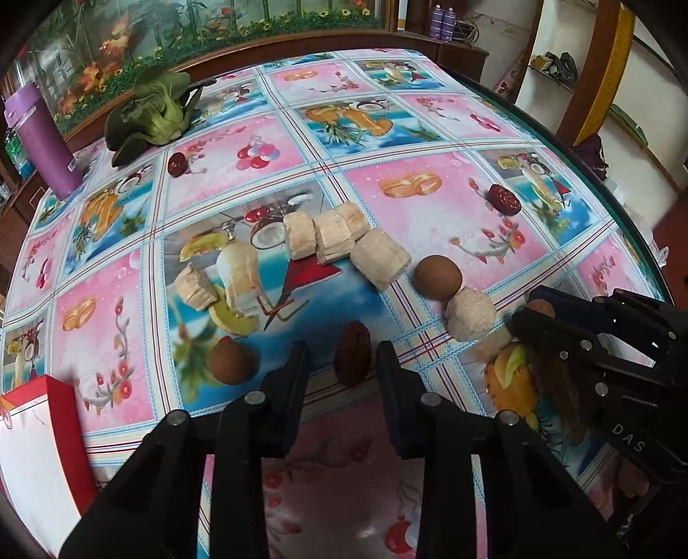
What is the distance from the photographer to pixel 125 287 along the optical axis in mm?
143

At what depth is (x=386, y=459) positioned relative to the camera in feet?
0.331

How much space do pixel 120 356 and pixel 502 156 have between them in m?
0.376

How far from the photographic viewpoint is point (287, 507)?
0.088 metres

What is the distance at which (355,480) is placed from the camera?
0.314ft

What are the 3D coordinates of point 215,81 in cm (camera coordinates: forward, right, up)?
(25.1, -17.1, 27.4)

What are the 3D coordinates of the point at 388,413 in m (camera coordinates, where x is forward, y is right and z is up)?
(0.082, 0.016, -0.045)

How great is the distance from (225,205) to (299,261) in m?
0.079

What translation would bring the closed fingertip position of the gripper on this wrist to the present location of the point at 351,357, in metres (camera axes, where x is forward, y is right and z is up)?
(-0.016, 0.005, 0.002)

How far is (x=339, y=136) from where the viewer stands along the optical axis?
21.9 centimetres

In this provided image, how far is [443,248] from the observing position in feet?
0.520

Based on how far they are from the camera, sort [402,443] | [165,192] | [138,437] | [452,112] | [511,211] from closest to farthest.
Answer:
1. [402,443]
2. [138,437]
3. [511,211]
4. [165,192]
5. [452,112]

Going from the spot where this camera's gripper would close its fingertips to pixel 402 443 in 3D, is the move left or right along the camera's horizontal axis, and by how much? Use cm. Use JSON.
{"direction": "right", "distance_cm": 1.8}

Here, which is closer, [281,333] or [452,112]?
[281,333]

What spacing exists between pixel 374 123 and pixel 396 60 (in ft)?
0.899

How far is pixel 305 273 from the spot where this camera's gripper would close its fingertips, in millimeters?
49

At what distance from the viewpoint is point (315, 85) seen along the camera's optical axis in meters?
0.298

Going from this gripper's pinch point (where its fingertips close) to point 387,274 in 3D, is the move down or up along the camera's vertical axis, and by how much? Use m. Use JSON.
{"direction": "up", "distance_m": 0.039}

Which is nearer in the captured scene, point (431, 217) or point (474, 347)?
point (474, 347)

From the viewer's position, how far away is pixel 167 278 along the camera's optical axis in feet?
0.480

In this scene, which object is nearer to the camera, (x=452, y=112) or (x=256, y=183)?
(x=256, y=183)

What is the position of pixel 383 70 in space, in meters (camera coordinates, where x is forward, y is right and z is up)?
(0.328, 0.070, 0.351)

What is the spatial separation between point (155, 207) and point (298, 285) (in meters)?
0.155

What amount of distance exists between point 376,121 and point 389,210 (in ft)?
0.450

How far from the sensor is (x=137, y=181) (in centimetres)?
20.3

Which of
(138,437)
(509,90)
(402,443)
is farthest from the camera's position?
(509,90)
